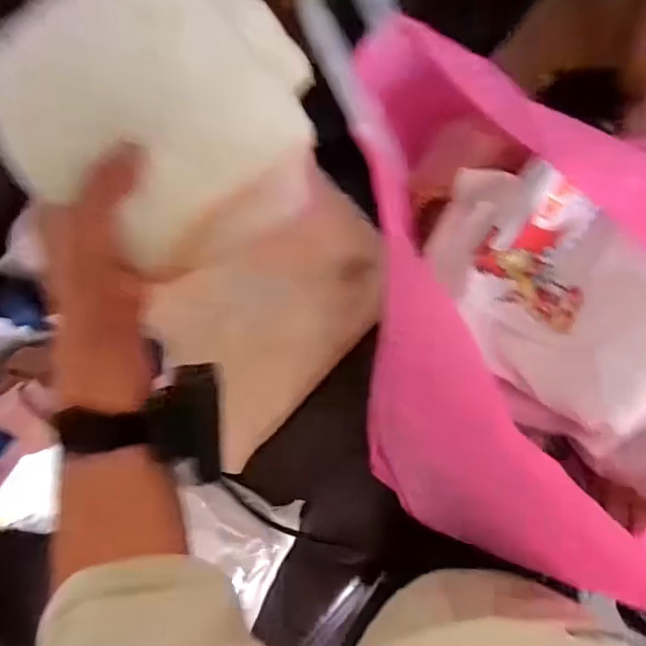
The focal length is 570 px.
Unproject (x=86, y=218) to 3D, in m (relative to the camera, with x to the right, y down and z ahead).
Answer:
(-0.134, -0.057, 0.330)

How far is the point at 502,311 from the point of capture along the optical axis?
40.6 cm

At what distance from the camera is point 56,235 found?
0.325m

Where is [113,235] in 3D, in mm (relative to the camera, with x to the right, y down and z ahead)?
(-124, -50, 343)

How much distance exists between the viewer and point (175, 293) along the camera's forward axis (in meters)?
0.635

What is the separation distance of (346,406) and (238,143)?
0.383m

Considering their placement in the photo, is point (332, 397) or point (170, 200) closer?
point (170, 200)

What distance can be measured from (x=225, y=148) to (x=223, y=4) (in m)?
0.086

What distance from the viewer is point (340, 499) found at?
0.704m

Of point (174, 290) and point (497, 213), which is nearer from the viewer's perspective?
point (497, 213)

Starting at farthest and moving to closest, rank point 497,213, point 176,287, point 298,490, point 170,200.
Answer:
point 298,490 → point 176,287 → point 497,213 → point 170,200

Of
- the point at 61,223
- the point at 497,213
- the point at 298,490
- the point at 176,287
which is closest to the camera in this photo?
the point at 61,223

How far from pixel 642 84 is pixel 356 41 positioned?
1.925 ft

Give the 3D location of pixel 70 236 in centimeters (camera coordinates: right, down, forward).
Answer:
(-14.2, -4.7, 32.6)

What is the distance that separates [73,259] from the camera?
1.078 feet

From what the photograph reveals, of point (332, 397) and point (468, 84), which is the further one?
point (332, 397)

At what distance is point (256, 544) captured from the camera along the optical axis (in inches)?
26.70

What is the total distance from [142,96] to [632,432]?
391 millimetres

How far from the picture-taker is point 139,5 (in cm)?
35.1

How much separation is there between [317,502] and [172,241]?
0.444 metres

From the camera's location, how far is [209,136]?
384mm

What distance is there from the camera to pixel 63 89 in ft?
1.033

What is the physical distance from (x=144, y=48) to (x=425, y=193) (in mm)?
237
